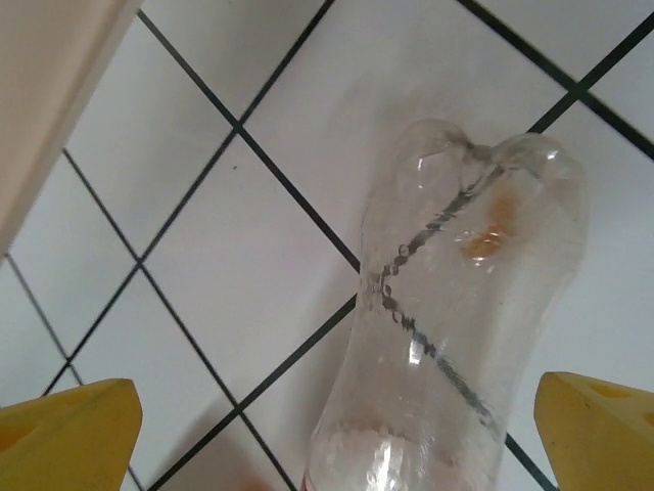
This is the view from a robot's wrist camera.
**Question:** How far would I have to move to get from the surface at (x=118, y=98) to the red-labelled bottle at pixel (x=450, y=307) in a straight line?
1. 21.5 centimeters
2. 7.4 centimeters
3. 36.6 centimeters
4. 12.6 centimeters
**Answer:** 1

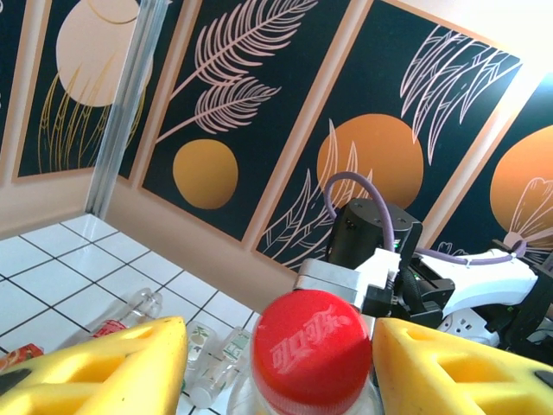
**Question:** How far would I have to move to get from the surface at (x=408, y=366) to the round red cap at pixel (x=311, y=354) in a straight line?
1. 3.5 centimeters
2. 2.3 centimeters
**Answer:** 2

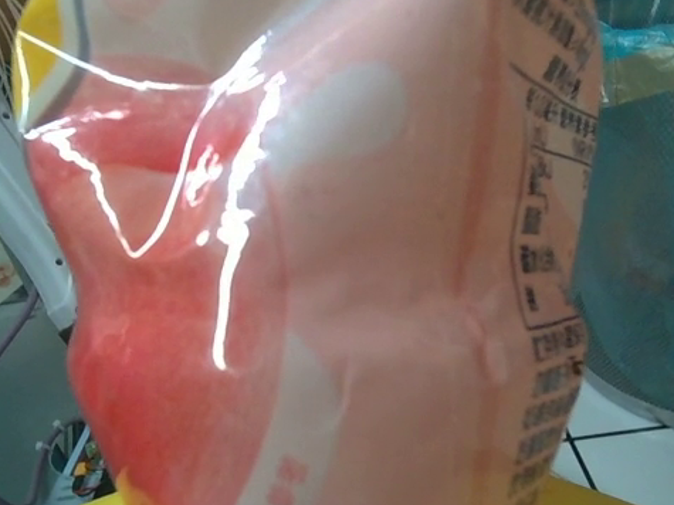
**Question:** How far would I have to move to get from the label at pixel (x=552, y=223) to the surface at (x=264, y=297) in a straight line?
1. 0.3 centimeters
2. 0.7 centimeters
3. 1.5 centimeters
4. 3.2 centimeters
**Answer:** 4

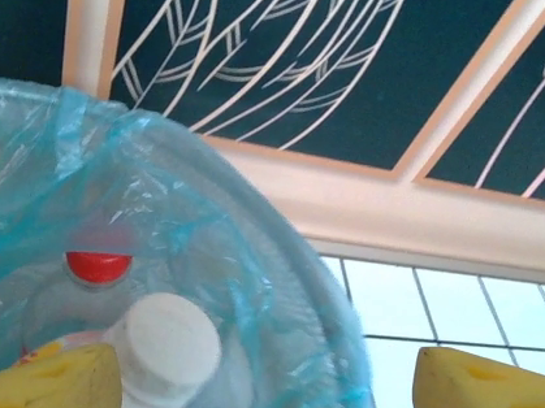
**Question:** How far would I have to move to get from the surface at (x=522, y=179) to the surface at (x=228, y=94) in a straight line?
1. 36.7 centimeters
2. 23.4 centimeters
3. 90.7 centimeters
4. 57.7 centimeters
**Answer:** 1

